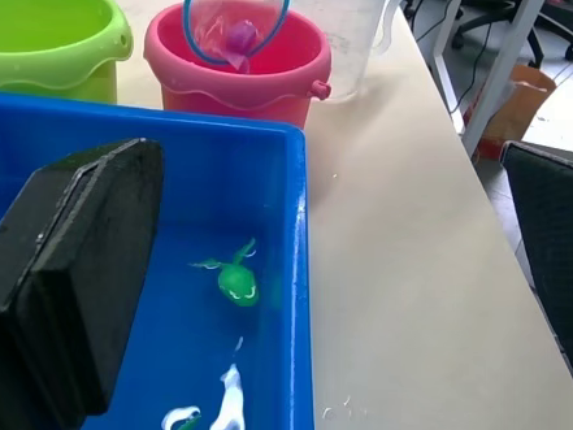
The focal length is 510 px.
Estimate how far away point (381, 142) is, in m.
0.415
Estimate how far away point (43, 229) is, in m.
0.061
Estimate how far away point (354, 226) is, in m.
0.326
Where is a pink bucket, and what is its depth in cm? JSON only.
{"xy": [283, 90], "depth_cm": 27.9}
